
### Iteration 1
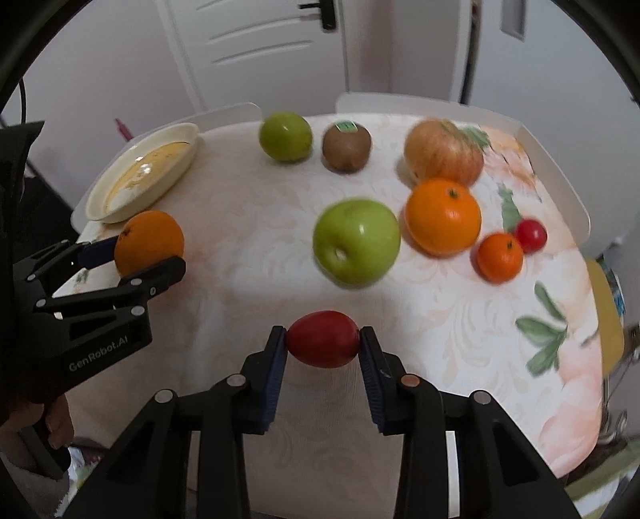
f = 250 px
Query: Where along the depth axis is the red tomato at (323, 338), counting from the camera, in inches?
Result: The red tomato at (323, 338) sits about 3.9 inches away.
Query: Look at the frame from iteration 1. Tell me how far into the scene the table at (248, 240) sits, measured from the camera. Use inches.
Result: Somewhere near 7.4 inches.
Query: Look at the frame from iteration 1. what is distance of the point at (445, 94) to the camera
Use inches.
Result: Depth: 11.3 inches.

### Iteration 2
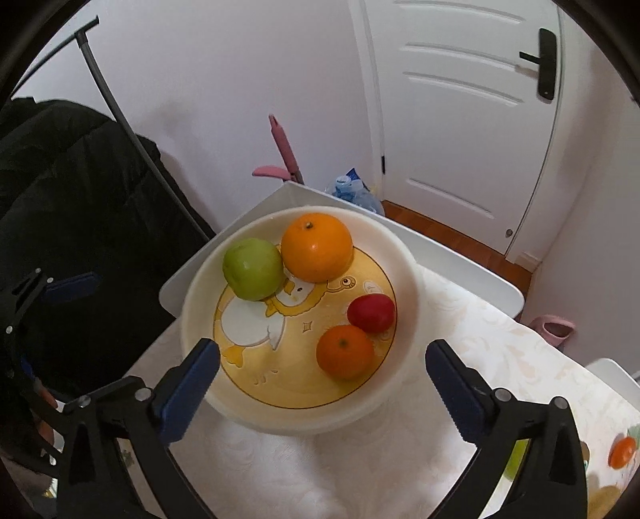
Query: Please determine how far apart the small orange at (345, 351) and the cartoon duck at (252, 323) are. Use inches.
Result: Estimated: 3.7 inches.

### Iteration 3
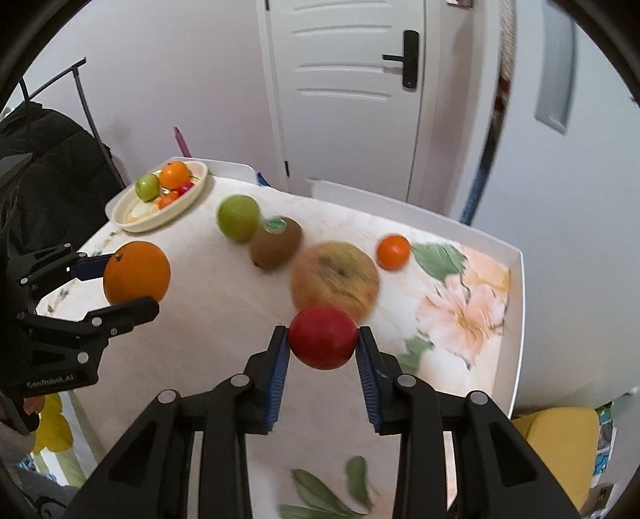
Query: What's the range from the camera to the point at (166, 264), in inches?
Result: That's 6.0 inches.
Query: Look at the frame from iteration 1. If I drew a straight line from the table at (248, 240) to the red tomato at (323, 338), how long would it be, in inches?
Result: About 4.6 inches.
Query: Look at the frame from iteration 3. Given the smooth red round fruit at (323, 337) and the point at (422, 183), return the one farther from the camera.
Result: I think the point at (422, 183).
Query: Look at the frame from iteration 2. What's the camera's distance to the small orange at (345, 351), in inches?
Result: 5.8 inches from the camera.
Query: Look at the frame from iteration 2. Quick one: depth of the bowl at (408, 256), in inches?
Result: It's roughly 7.2 inches from the lens.
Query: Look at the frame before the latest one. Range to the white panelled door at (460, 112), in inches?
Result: I'd estimate 26.8 inches.
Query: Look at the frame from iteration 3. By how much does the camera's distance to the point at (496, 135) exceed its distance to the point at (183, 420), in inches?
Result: About 5.4 inches.
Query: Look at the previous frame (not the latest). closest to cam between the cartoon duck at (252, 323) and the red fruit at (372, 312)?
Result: The red fruit, I think.
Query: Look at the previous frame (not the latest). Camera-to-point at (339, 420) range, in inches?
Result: Roughly 4.9 inches.
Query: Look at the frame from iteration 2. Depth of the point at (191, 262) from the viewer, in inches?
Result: Roughly 8.6 inches.
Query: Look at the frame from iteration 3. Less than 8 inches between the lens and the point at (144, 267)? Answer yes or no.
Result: yes
